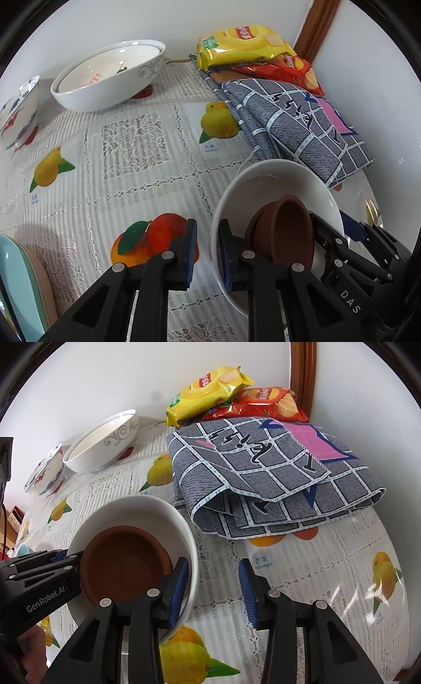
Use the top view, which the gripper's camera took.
What distance separates the plain white bowl at (265, 181) from the camera (cm)? Digits only.
12.5
Give me the depth of the large patterned white bowl at (110, 76). I need it in cm. Digits only.
12.5
Please report the distance between the lens and the brown clay dish at (286, 232). I need it in cm. Digits only.
12.1
What distance separates the folded grey checked cloth at (297, 123) from the camera (cm)? Digits only.
14.1
From where this photo was taken, how far away is the spot at (116, 167) (cm)? Digits only.
15.6
